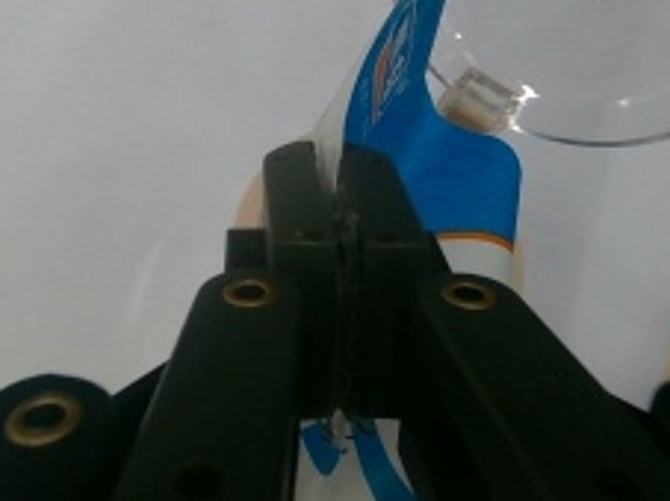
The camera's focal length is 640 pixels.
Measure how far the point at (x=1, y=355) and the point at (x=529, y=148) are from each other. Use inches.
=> 9.3
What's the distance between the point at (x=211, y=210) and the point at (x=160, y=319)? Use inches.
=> 1.9
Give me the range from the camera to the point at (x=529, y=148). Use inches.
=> 11.4
